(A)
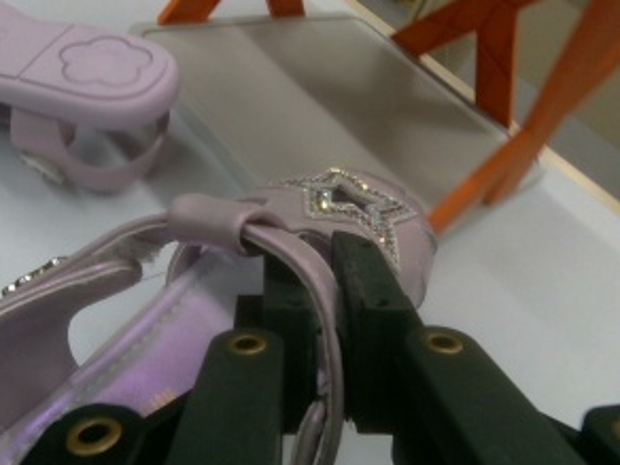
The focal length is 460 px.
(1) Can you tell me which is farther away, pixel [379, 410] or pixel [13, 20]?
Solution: pixel [13, 20]
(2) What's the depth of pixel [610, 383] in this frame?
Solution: 0.266 m
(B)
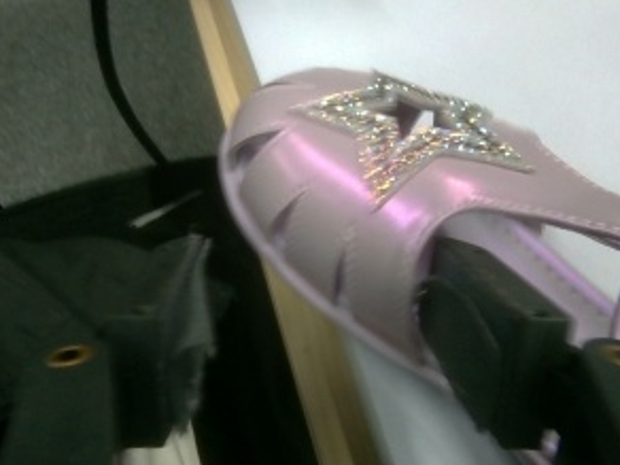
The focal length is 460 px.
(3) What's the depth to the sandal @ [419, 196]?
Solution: 0.098 m
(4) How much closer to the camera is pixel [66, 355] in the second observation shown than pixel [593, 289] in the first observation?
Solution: 0.254 m
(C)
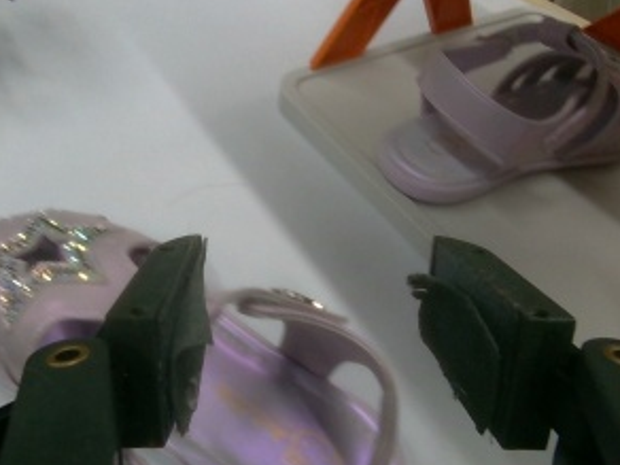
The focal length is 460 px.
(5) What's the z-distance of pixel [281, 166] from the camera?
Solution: 0.251 m
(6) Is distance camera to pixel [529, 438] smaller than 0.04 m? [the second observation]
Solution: no
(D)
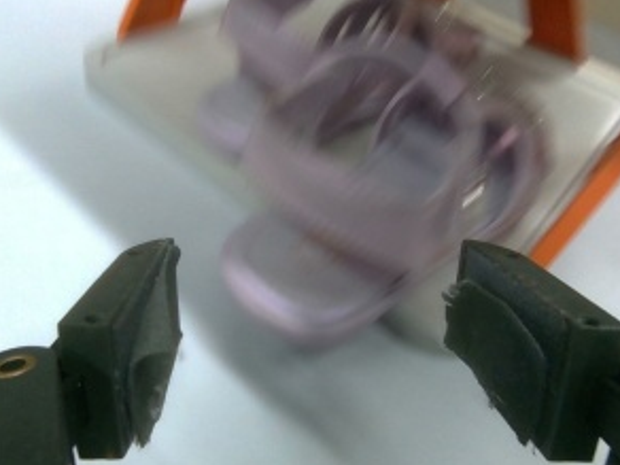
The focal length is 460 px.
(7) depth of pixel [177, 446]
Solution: 0.134 m
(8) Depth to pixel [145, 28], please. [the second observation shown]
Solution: 1.103 m
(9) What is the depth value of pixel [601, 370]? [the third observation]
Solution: 0.066 m
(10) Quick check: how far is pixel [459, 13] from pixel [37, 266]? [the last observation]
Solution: 0.340 m
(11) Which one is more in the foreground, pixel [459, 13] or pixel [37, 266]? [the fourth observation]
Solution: pixel [37, 266]
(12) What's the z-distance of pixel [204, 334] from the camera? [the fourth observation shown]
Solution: 0.159 m
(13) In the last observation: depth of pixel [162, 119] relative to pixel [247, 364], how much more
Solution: 0.059 m
